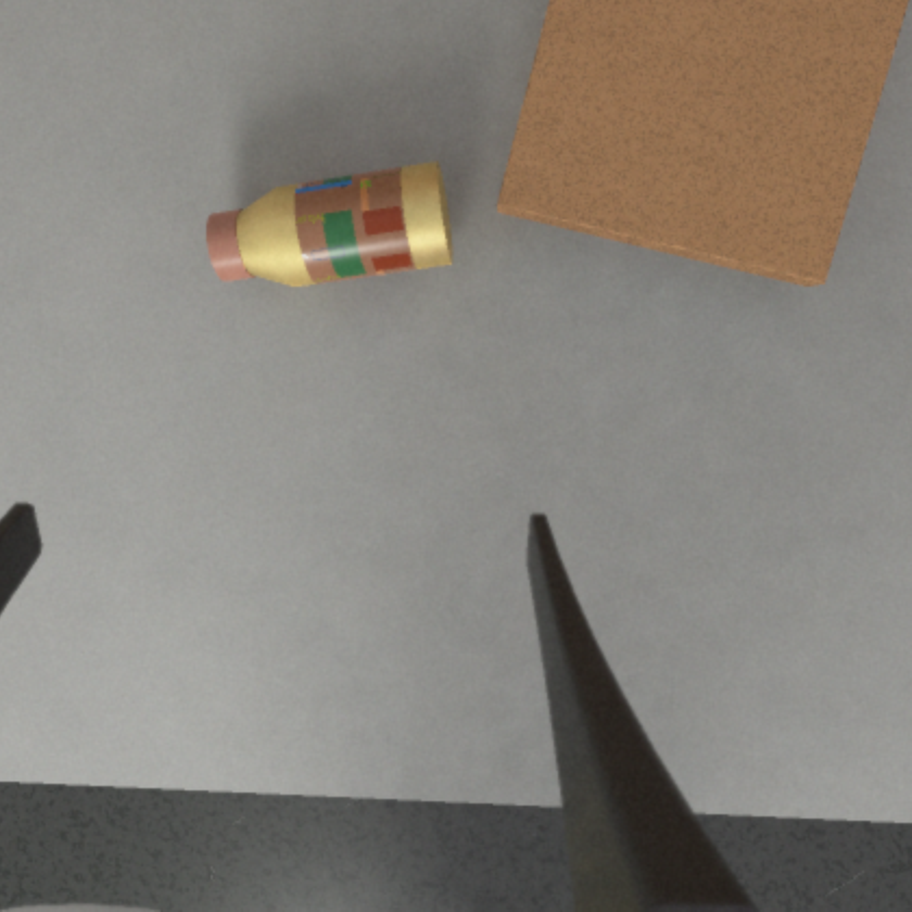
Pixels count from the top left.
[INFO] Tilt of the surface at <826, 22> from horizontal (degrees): 0
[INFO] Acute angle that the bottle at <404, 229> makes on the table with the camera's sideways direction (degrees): 7
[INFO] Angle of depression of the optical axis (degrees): 81
